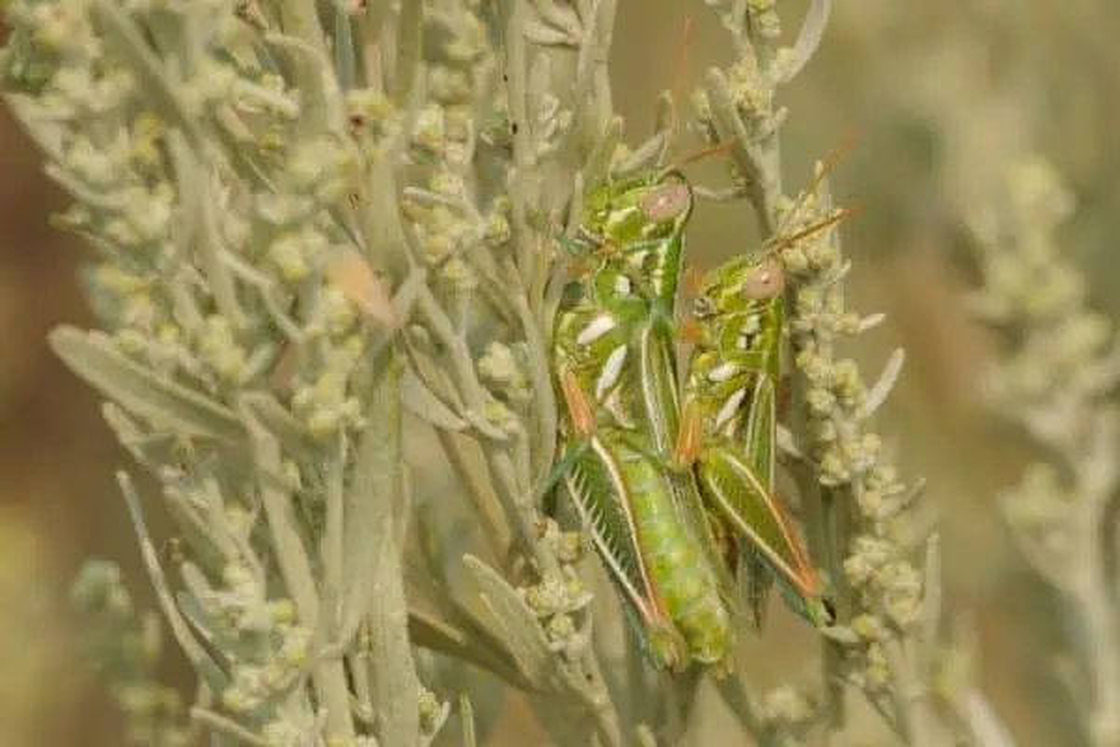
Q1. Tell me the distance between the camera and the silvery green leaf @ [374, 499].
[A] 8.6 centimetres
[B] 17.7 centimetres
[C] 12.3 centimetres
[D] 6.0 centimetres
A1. C

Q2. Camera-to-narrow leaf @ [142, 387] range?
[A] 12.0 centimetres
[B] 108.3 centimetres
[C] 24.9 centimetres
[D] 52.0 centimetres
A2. A

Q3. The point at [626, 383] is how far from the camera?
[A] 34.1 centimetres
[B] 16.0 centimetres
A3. B

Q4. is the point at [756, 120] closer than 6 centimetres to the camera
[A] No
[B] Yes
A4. A

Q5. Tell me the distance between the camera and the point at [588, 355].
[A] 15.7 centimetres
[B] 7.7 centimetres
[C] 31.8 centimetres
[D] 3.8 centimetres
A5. A

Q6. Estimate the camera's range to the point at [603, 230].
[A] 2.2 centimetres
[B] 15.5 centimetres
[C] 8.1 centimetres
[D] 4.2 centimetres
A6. B

